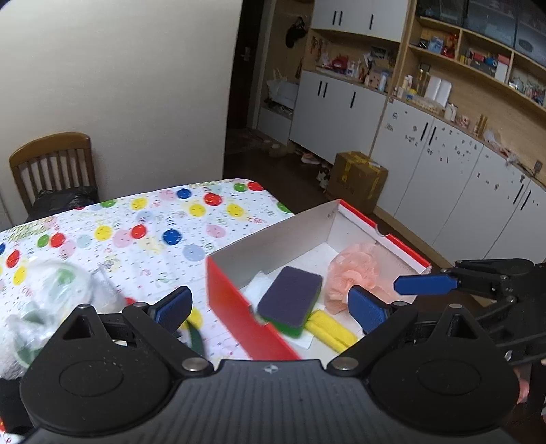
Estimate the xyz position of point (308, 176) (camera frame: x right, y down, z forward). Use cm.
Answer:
(35.9, -48.5, 239.8)

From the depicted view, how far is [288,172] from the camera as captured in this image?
2.397 metres

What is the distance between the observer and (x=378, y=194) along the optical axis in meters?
1.899

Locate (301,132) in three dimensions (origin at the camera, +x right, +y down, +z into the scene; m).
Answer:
(0.311, -0.973, 2.483)

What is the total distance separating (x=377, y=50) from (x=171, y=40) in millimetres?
1894

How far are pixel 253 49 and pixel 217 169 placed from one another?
6.742ft

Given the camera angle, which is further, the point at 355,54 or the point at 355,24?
the point at 355,54

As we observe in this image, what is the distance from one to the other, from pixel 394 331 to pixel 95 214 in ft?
1.934

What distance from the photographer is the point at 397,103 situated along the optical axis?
157.8 cm

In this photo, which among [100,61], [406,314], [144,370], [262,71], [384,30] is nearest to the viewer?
[144,370]

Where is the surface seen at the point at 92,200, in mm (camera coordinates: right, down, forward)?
(-777, -118, 917)

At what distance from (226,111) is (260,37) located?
1976 millimetres

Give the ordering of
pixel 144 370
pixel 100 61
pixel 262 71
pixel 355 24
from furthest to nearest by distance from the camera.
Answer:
pixel 262 71 → pixel 355 24 → pixel 100 61 → pixel 144 370

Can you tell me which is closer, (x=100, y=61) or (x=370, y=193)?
(x=100, y=61)

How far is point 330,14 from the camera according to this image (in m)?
1.662

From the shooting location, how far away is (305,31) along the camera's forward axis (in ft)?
7.530

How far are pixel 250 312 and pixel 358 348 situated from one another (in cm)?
20.9

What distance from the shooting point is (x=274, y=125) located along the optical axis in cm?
280.1

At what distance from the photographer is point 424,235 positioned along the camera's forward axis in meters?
1.694

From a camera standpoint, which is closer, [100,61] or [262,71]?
[100,61]

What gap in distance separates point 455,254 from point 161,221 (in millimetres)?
1884

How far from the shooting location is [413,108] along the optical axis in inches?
58.60

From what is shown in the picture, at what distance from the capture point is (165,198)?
556mm
